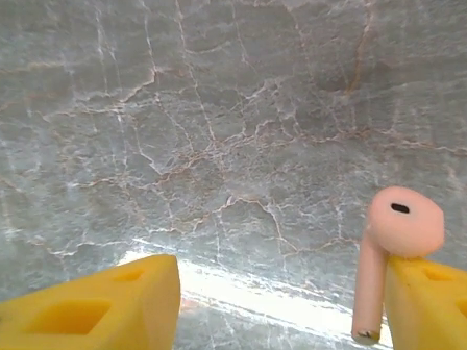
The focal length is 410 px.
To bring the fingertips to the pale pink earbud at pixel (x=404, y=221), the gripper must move 2.6 centimeters right, 1.6 centimeters up and 0.1 centimeters back.
